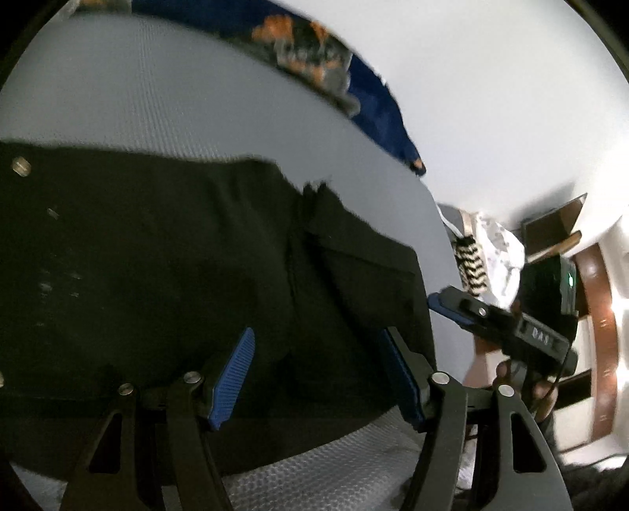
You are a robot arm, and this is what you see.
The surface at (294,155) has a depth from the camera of 27.0 centimetres.
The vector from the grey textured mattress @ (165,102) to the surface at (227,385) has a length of 24.7 centimetres.
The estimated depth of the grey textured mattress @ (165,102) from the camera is 16.2 centimetres.
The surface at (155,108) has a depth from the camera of 15.3 centimetres.
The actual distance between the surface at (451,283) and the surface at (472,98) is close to 56.6 centimetres.
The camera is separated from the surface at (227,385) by 7.7 centimetres.
